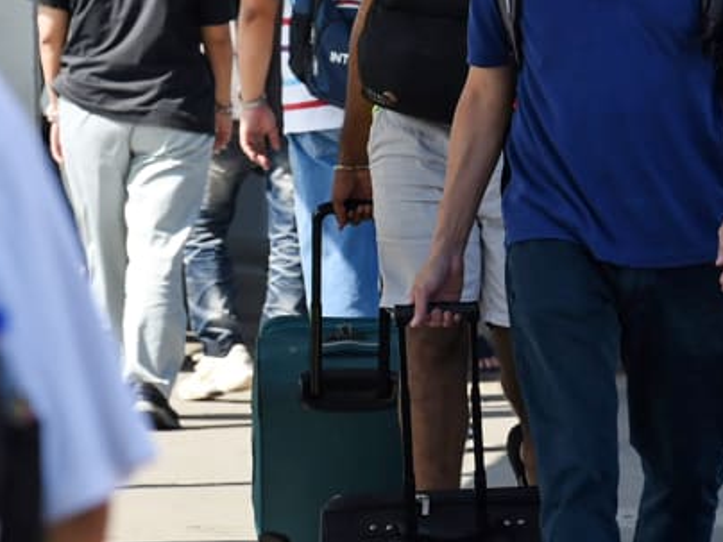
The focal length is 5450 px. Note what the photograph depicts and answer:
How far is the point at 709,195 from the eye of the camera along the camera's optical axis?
360 inches

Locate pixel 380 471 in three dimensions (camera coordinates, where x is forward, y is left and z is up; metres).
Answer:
(12.28, -0.04, -0.45)

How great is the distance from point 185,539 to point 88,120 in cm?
316

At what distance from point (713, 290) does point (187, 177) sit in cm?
764

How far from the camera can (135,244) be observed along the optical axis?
16.6m

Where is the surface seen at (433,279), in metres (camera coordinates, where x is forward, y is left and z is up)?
(9.67, -0.13, -0.02)

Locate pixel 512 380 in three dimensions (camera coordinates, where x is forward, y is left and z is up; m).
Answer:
(11.98, -0.33, -0.24)

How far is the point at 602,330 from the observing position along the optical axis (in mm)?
9166

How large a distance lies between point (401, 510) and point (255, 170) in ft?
36.9

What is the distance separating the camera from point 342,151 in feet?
39.1

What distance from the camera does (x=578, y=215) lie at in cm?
916

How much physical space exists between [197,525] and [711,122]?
200 inches

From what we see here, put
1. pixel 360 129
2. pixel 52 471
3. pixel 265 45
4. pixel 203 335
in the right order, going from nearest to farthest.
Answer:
pixel 52 471
pixel 360 129
pixel 265 45
pixel 203 335

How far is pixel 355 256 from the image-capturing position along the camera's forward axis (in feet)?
44.2

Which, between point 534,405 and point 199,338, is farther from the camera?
point 199,338

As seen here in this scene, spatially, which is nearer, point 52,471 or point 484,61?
point 52,471

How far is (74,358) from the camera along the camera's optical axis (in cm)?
336

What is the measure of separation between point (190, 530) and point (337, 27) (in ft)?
4.60

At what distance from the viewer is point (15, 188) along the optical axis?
331cm

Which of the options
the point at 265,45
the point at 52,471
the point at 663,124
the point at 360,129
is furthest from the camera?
the point at 265,45

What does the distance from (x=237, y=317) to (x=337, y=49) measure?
6876 mm

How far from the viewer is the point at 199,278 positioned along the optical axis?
63.5 ft

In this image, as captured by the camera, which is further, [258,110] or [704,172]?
[258,110]
